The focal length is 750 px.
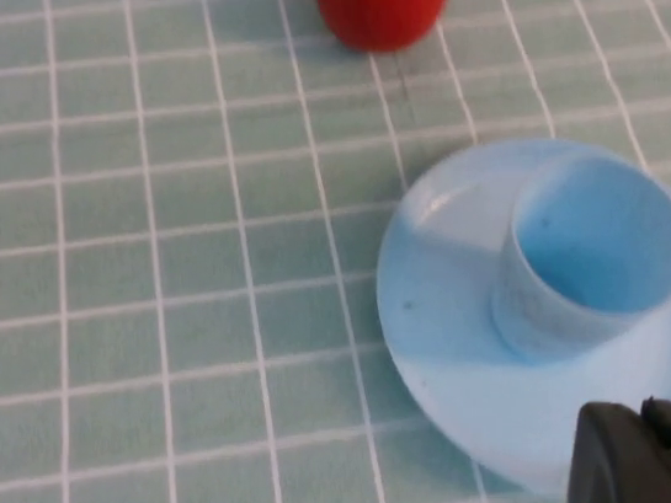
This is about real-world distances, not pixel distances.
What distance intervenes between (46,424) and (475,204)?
25.5cm

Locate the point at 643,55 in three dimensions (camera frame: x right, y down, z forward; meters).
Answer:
(0.200, -0.127, 0.490)

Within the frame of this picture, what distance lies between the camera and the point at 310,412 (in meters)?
0.375

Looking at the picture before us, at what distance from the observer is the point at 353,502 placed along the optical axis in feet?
1.167

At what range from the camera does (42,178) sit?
439 millimetres

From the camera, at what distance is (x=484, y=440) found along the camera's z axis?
1.193ft

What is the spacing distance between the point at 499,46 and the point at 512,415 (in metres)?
0.247

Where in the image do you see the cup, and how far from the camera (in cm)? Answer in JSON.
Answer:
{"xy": [598, 261], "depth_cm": 38.2}

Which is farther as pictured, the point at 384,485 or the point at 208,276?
the point at 208,276

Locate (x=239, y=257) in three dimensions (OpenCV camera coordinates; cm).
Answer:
(-5.3, 0.3, 41.7)

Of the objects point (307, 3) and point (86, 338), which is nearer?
point (86, 338)

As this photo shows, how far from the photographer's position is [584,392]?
382 mm

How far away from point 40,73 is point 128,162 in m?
0.089

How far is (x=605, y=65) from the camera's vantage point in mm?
486

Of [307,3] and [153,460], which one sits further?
[307,3]

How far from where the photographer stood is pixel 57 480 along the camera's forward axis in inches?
14.04

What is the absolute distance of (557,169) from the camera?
0.349 metres

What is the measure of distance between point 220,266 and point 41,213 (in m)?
0.107
